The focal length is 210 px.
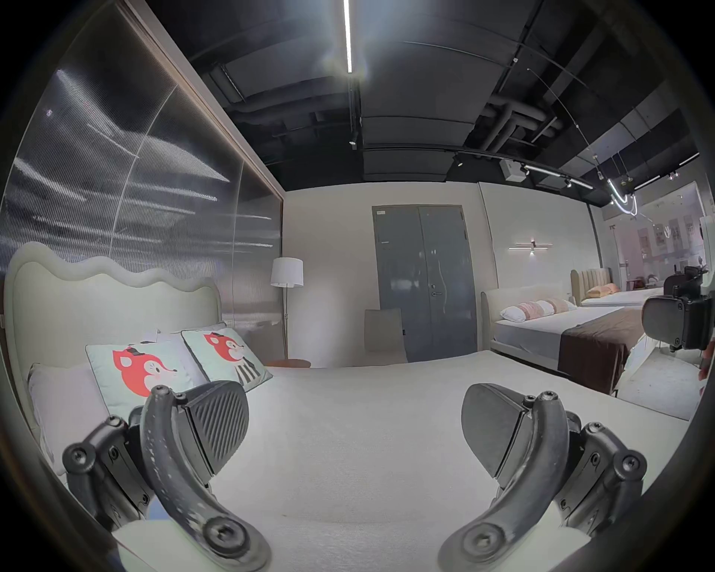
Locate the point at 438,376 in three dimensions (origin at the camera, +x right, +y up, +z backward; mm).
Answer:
(417, -473, -989)

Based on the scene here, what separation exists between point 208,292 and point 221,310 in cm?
27.0

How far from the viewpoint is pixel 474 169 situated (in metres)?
3.050

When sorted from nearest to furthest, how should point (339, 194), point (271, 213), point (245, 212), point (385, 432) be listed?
point (385, 432), point (245, 212), point (271, 213), point (339, 194)

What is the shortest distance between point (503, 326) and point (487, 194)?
7.200 feet

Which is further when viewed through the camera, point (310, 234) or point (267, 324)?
point (310, 234)

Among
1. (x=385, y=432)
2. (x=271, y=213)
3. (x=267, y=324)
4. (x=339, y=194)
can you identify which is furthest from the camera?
(x=339, y=194)

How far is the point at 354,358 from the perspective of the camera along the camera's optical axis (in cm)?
279.4

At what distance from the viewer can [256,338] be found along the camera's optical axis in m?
2.061

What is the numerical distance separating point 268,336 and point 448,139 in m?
3.240

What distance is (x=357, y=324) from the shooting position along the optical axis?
9.341 ft

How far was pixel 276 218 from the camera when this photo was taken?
2.869 m

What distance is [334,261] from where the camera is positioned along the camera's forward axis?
294.4 cm

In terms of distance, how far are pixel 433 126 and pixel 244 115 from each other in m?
2.574

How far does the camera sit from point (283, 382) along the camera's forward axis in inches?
41.22

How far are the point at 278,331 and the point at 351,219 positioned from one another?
187.2 centimetres

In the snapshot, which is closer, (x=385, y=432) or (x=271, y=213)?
(x=385, y=432)

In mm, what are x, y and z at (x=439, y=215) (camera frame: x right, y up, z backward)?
(1255, 1077, -2983)

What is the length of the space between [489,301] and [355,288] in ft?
6.379

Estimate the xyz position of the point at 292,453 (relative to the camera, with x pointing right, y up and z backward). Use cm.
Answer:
(-18.2, -46.8, -44.9)

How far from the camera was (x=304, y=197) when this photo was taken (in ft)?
10.067

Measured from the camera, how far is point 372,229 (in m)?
2.986

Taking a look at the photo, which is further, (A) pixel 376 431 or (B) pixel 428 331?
(B) pixel 428 331
